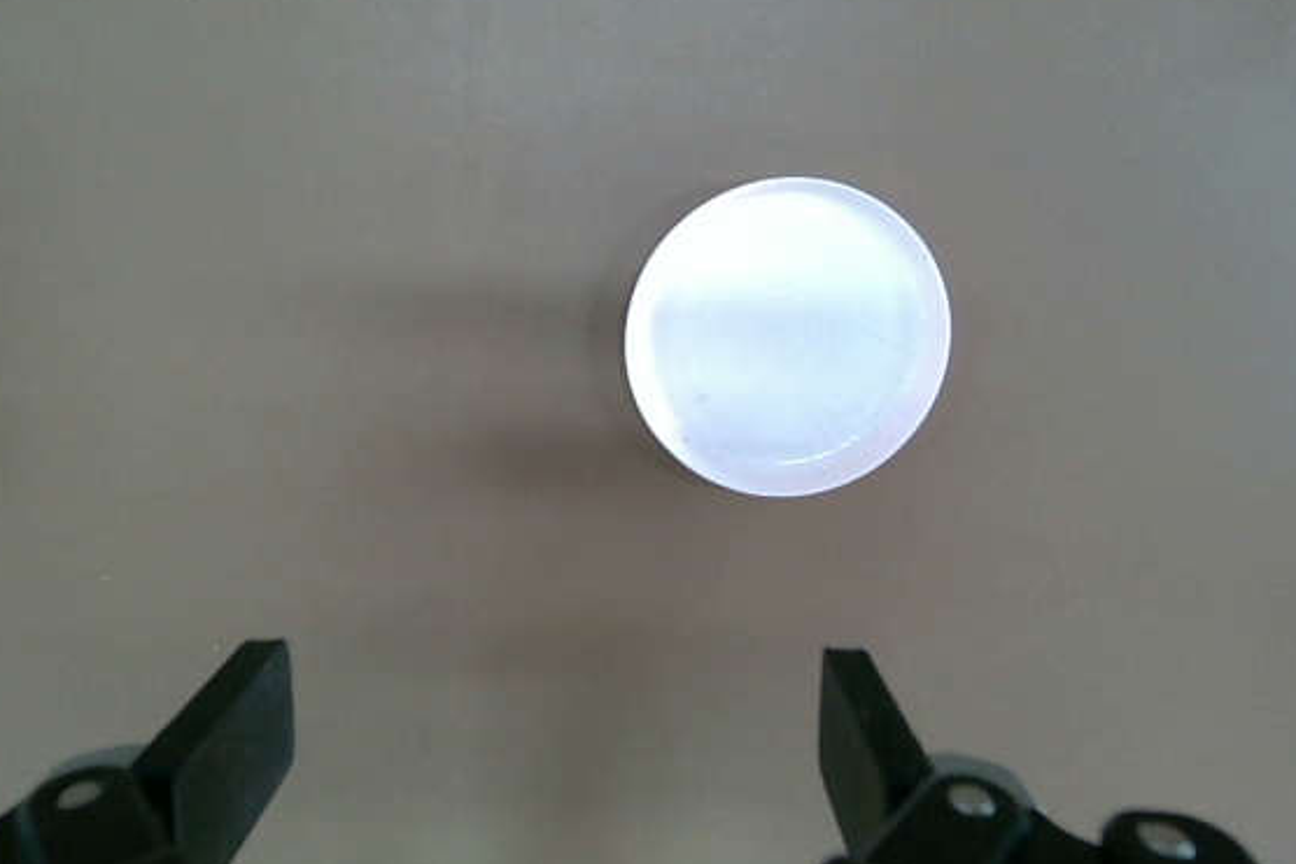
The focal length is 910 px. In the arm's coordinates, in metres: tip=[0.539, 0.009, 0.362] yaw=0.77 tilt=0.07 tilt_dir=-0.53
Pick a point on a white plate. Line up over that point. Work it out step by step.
White plate: at (786, 341)
Spot straight below the gripper: (586, 329)
Error right in the image ≈ 0.116 m
Error up in the image ≈ -0.008 m
Image right, in the arm's axes = (cos(yaw), sin(yaw)) = (cos(0.77), sin(0.77)) = (0.718, 0.696)
Image up, in the arm's axes = (-sin(yaw), cos(yaw)) = (-0.696, 0.718)
Move = error right × image right + error up × image up = 0.116 × (0.718, 0.696) + (-0.008) × (-0.696, 0.718) = (0.089, 0.075) m
Goal = tip + move = (0.539, 0.009) + (0.089, 0.075) = (0.628, 0.084) m
Distance to move = √(0.089² + 0.075²) = 0.116 m
Lined up before moving (within 0.02 m)? 0.116 ≥ 0.02, so no
